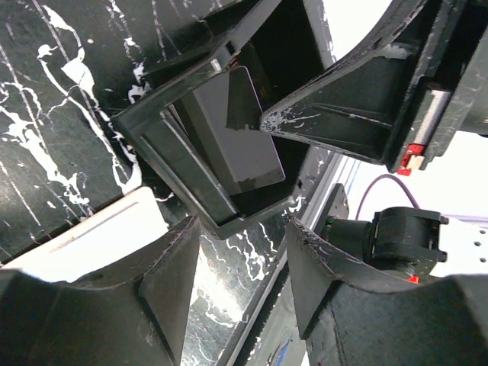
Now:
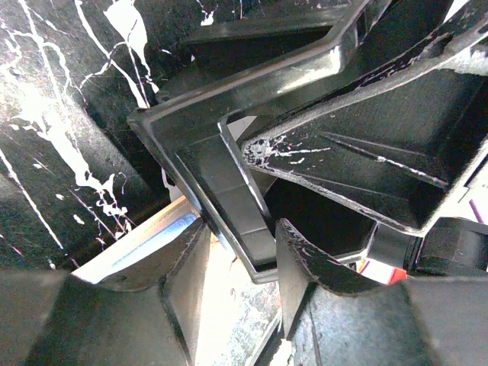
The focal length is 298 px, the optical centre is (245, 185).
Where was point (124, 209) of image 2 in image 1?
[86, 199]
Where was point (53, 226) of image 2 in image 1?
[32, 208]
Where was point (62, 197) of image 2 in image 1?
[38, 188]
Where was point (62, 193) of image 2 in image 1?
[37, 184]
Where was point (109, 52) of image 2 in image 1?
[67, 92]
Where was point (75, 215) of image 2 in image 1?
[48, 201]
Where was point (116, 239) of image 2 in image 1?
[80, 221]
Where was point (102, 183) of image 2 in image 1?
[68, 179]
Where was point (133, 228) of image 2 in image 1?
[94, 213]
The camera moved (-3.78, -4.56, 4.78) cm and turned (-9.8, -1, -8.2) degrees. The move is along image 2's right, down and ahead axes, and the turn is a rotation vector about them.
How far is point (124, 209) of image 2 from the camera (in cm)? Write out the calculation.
Match in image 1: (86, 199)
Lens distortion: small
Without the rotation = (86, 199) rotated by (9.8, 1, 8.2) degrees = (94, 125)
Disparity in y = 125 − 209 = -84 px
Pixels from centre = 125 − 185 = -60 px
Depth = (focal length × move down − pixels from centre × move ahead) ÷ disparity = (298 × (-4.56) − (-60) × 4.78) ÷ (-84) = (-1358.88 − (-286.8)) ÷ (-84) = -1072.08 ÷ (-84) = 12.8 cm
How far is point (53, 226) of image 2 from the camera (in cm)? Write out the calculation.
Match in image 1: (32, 208)
Lens distortion: small
Without the rotation = (32, 208) rotated by (9.8, 1, 8.2) degrees = (40, 127)
Disparity in y = 127 − 226 = -99 px
Pixels from centre = 127 − 185 = -58 px
Depth = (focal length × move down − pixels from centre × move ahead) ÷ disparity = (298 × (-4.56) − (-58) × 4.78) ÷ (-99) = (-1358.88 − (-277.24)) ÷ (-99) = -1081.64 ÷ (-99) = 10.9 cm
